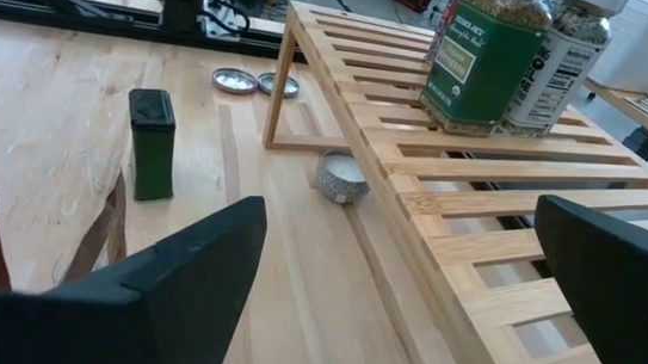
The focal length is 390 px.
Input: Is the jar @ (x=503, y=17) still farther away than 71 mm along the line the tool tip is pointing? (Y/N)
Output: Y
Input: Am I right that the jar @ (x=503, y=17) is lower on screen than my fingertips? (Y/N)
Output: N
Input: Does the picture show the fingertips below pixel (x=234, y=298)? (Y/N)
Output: N
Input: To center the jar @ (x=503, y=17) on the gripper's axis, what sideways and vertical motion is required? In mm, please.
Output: Right: 62 mm, up: 51 mm
